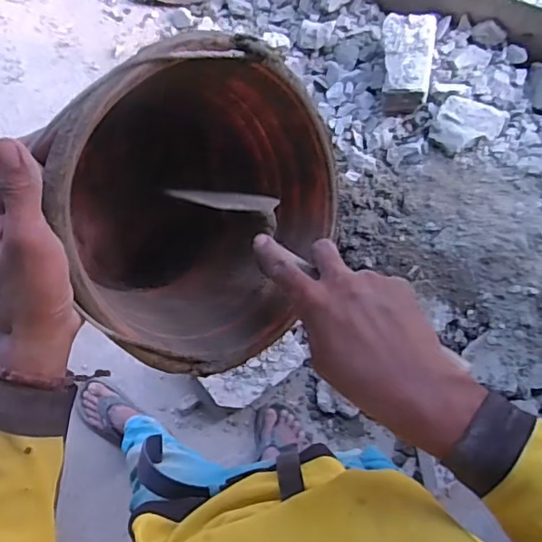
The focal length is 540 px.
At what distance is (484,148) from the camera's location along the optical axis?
4.493 feet

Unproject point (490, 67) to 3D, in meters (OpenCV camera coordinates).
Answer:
(0.549, -0.509, 1.422)

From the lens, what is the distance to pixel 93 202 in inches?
19.50

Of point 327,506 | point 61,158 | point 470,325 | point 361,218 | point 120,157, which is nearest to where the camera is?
point 61,158

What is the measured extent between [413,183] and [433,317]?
1.131 feet

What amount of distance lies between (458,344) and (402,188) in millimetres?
407

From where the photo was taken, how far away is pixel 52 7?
158.8cm

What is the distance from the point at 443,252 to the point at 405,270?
9.4cm

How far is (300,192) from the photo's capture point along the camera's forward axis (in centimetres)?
48.8

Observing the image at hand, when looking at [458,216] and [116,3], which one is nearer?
[458,216]

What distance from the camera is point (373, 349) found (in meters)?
0.34

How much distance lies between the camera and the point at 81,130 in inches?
12.53

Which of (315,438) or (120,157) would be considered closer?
(120,157)

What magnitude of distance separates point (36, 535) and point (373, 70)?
4.591 ft

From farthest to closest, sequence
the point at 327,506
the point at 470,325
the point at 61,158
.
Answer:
the point at 470,325 > the point at 327,506 > the point at 61,158

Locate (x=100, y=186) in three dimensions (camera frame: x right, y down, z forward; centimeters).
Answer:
(-15.7, -7.7, 49.6)

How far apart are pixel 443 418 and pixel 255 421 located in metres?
1.05

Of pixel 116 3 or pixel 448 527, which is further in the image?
pixel 116 3

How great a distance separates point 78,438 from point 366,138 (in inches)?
41.24

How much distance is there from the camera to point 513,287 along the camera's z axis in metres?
1.19

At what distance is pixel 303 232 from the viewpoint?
494 mm

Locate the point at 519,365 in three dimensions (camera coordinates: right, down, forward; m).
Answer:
(0.538, 0.206, 1.205)

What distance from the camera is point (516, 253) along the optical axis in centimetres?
122.8
